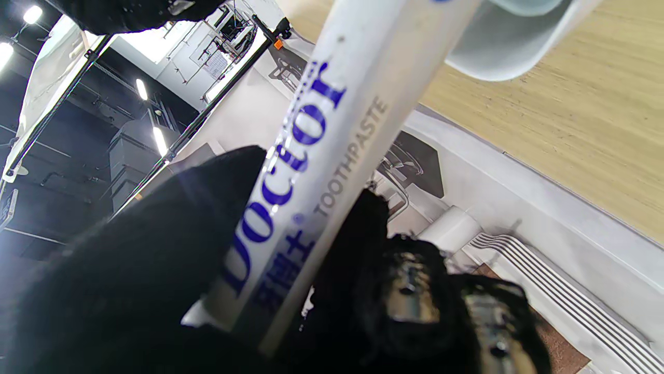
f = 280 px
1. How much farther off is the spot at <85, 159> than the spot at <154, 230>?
My estimate is 3576 mm.
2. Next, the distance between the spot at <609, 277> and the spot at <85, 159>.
My estimate is 4808 mm.
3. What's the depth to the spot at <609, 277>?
Depth: 327 mm.
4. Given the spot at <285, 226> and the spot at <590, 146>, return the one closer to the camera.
The spot at <285, 226> is nearer.
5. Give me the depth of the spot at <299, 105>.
68 mm, roughly.
